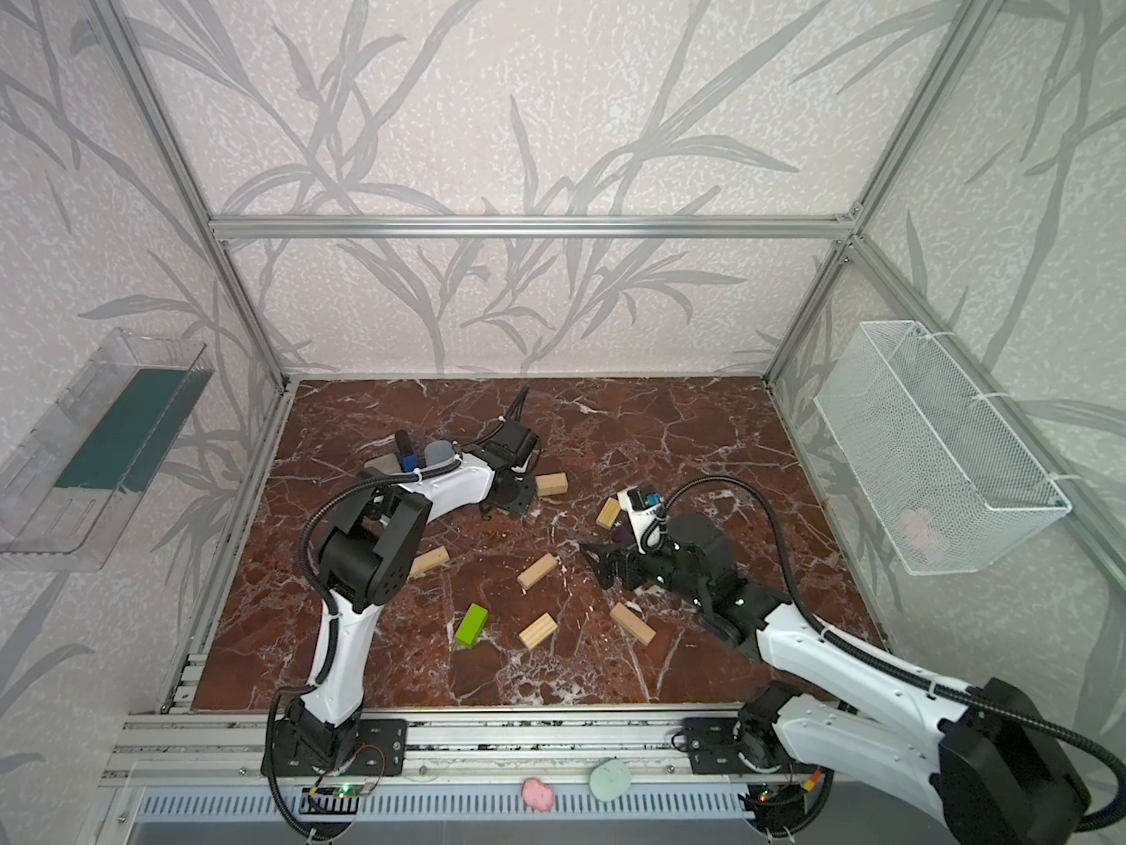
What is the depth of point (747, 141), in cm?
87.8
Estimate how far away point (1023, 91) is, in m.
0.684
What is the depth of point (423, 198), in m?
0.945
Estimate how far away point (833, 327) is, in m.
1.071
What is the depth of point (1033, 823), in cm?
40.8
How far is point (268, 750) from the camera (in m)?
0.715
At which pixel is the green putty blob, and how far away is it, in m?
(610, 779), 0.707 m
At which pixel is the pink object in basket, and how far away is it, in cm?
(915, 527), 76.7 cm
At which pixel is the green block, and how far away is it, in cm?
(473, 621), 85.4 cm
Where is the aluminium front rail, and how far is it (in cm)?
(187, 744), 76.5 cm
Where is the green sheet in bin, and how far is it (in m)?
(133, 436), 0.651 m
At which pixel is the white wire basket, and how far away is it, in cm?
(931, 489), 80.3 cm
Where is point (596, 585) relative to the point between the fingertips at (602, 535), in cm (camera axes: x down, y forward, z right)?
10.4, 7.6, 0.4
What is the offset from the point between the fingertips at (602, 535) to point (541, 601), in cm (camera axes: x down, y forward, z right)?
12.6, 6.1, -9.4
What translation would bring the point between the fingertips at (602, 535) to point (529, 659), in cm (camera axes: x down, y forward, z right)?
20.1, 0.1, -11.7
